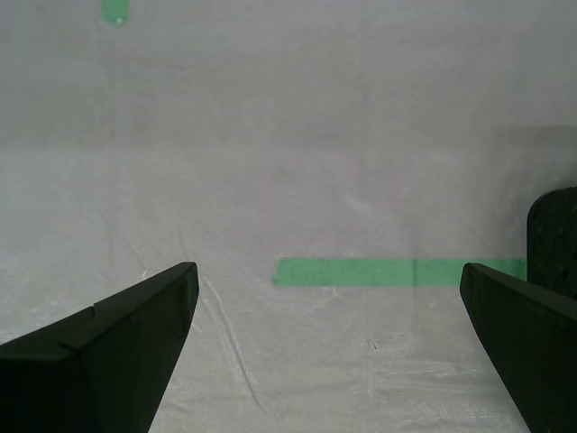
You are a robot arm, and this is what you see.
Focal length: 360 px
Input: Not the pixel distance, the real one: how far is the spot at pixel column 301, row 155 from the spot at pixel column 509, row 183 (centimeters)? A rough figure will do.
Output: Best guess: 15 centimeters.
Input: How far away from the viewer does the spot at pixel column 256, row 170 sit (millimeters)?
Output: The camera is 242 millimeters from the spot at pixel column 256, row 170.
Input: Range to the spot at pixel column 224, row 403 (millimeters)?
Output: Somewhere near 239 millimeters.
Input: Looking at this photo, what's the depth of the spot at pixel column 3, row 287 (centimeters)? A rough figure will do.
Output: It's about 24 centimeters away.
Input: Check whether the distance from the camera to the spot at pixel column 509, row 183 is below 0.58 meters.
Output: Yep.
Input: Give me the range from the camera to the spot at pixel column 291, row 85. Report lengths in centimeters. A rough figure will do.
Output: 24 centimeters or so.
